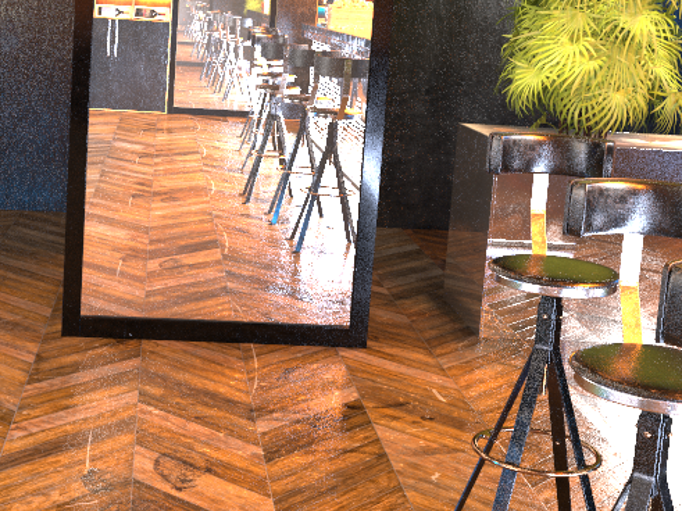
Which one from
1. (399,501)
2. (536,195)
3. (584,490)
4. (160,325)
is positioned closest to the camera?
(584,490)

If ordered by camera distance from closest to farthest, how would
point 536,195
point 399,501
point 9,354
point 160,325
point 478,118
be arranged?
point 536,195 → point 399,501 → point 9,354 → point 160,325 → point 478,118

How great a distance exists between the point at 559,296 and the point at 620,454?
4.62 feet

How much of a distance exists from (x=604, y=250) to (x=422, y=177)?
255 cm

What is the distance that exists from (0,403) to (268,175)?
145 cm

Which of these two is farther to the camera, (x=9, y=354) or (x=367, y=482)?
(x=9, y=354)

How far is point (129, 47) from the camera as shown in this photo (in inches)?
188

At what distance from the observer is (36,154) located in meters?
7.51

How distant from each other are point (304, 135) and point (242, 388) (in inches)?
42.7

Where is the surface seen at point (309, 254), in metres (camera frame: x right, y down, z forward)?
(-0.13, 0.00, 5.06)

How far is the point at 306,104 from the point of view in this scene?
4.93 metres

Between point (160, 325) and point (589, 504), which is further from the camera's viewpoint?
point (160, 325)

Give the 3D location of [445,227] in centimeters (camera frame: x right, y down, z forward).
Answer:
(67, -19, 797)

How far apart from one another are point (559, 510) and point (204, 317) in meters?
2.07

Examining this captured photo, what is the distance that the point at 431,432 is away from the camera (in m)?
4.22

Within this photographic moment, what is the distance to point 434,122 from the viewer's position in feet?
25.6

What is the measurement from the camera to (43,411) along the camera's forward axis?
4096mm

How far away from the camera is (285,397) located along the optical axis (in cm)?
445

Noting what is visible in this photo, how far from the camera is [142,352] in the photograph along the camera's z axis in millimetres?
4848

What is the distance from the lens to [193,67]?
190 inches

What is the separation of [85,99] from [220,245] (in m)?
0.80

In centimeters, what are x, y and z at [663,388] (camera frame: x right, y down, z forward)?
(54, 22, 214)
